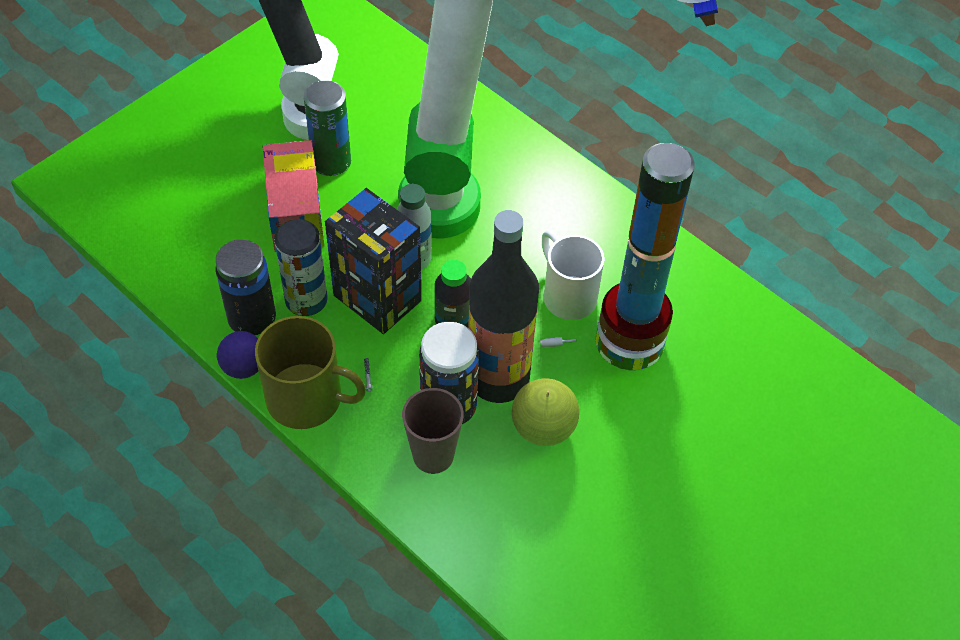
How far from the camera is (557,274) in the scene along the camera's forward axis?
5.205 feet

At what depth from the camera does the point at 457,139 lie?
1.596 meters

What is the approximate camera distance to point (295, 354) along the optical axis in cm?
158.0

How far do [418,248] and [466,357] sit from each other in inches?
6.94

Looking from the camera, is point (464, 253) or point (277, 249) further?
point (464, 253)

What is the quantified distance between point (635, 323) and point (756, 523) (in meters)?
0.267

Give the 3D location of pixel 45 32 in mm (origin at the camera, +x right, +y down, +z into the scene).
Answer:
(-963, -637, 2937)

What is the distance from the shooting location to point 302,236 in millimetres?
1546

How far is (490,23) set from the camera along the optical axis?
2.985 meters

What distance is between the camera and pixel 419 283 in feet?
5.334

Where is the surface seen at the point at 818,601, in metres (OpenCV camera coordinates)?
(0.370, 0.308, 1.450)

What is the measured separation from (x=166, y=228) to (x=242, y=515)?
2.416 ft

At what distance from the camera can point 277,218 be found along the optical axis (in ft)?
5.393

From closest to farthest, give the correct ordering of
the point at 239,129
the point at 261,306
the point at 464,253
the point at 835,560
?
the point at 835,560, the point at 261,306, the point at 464,253, the point at 239,129

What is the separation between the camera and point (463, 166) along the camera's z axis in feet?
5.274

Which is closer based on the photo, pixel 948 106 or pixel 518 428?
pixel 518 428

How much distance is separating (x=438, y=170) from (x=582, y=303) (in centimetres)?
23.9
